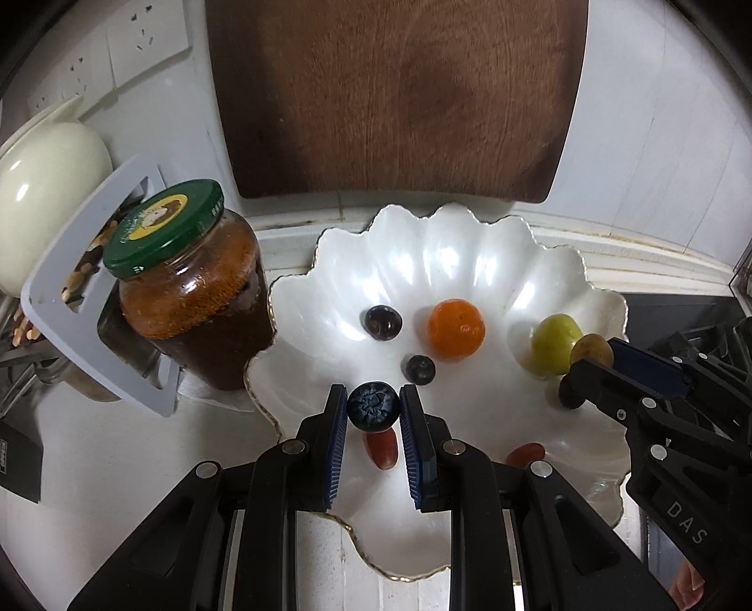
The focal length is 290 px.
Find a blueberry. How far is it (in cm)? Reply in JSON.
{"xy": [374, 402], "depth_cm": 11.4}
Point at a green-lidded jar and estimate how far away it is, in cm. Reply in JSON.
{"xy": [184, 257], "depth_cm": 12.0}
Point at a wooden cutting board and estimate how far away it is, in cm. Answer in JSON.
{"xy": [452, 96], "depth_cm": 14.8}
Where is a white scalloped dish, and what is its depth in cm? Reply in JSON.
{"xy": [408, 263], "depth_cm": 25.2}
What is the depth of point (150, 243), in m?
0.106
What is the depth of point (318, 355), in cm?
20.0
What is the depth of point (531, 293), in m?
0.242
